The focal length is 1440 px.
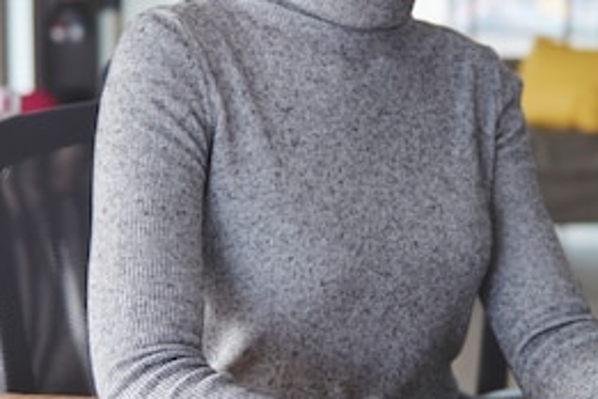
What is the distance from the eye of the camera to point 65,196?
1618 millimetres

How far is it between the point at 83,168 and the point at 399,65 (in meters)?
0.40

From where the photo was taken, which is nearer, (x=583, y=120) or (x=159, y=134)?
(x=159, y=134)

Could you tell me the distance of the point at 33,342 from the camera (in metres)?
1.57

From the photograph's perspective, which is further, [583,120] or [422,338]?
[583,120]

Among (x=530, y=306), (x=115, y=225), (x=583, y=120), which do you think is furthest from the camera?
(x=583, y=120)

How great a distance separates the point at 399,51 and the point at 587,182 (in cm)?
398

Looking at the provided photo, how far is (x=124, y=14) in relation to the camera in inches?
270

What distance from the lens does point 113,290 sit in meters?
1.18

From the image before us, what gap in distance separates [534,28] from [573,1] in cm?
22

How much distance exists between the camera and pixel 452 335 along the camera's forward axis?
1.47 meters

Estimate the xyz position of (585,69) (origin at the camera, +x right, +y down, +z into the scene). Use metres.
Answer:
(1.11, -0.50, 5.56)

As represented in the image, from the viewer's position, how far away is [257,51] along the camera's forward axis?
4.64 ft

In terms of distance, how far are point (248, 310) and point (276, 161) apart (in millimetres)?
144

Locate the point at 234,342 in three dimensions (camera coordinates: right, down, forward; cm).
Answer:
(-6, 14, 139)

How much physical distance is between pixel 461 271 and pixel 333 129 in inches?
7.4

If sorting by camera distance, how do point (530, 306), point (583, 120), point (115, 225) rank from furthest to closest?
1. point (583, 120)
2. point (530, 306)
3. point (115, 225)

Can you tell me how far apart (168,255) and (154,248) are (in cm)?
1

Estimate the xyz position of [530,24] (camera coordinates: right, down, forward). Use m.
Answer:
(1.07, -0.81, 6.61)

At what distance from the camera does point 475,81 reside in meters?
1.51

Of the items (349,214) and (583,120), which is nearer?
(349,214)

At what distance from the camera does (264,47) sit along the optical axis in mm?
1421

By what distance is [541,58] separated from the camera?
5.71 metres
